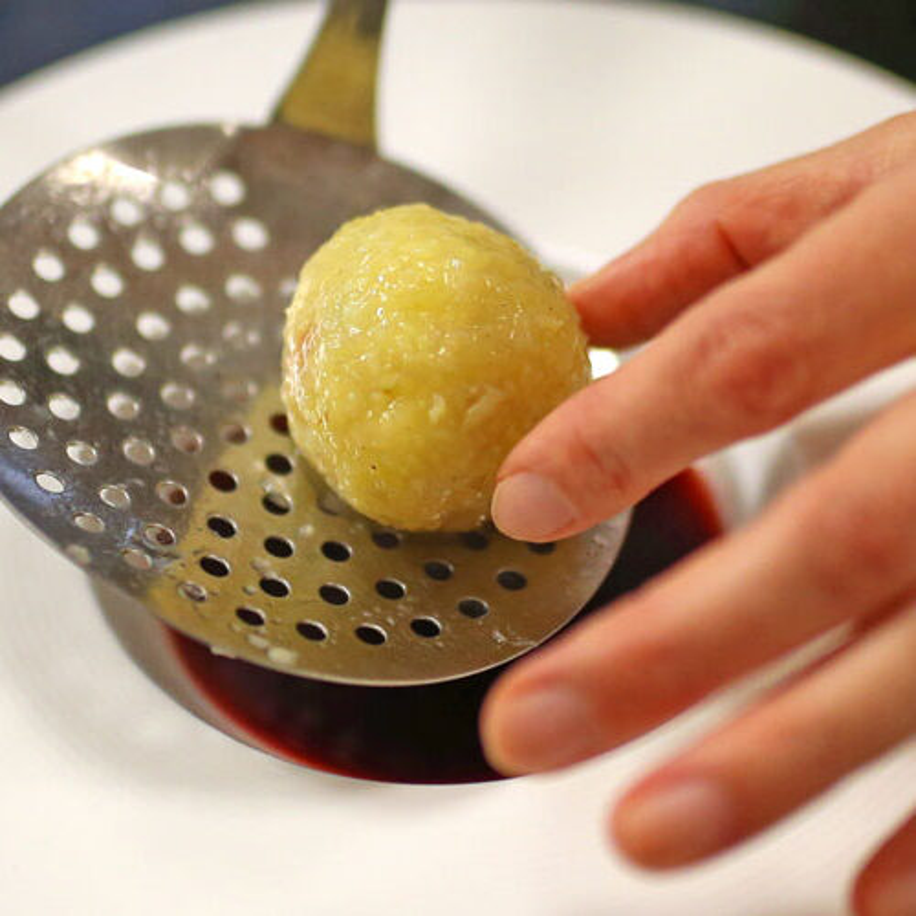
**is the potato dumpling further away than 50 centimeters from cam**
No.

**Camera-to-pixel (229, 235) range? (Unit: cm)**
Roughly 32.4 centimeters.

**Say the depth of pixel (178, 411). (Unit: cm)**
30.0 centimeters from the camera.

